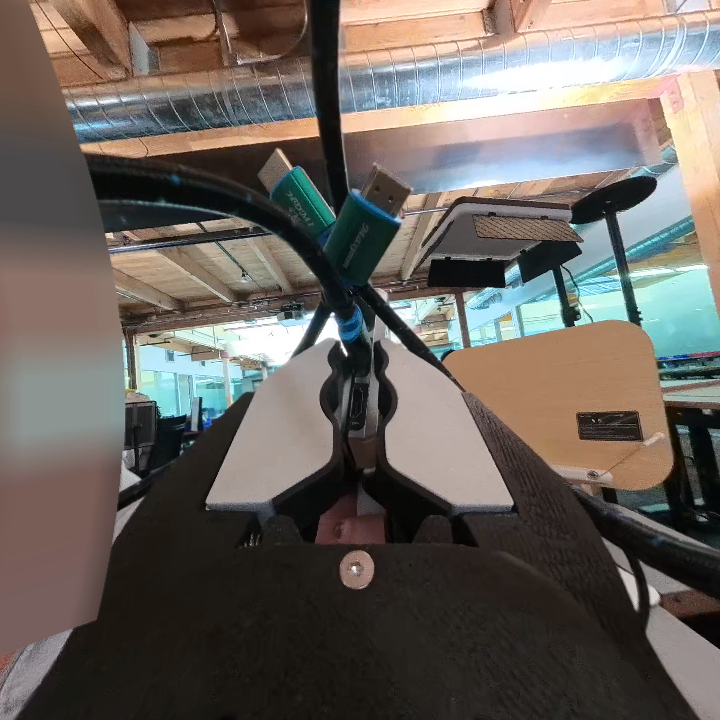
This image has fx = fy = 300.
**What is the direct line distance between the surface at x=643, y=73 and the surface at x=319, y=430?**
113.6 inches

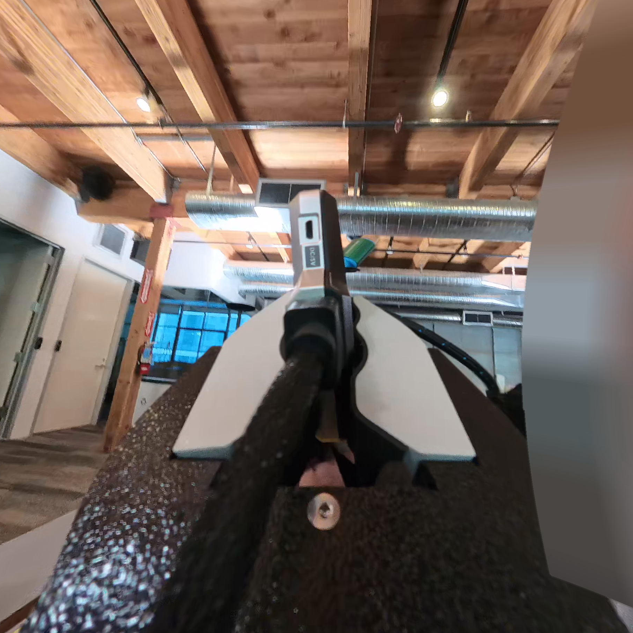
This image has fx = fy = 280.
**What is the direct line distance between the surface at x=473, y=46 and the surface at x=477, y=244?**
120.6 inches

